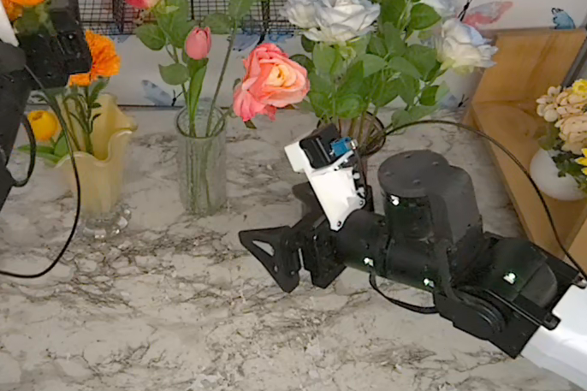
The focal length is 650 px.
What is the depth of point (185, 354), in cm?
92.7
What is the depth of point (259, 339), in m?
0.941
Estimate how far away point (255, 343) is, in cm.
93.5
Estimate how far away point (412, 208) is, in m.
0.514
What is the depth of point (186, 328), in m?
0.950
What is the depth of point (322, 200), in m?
0.601
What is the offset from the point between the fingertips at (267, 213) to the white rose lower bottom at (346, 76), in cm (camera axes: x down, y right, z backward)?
-16.8, 11.4, -14.4
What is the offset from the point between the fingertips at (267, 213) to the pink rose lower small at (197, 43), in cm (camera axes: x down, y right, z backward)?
-21.8, -8.0, -18.0
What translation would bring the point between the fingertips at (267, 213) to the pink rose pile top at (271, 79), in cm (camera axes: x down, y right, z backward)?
-14.0, 0.2, 2.8
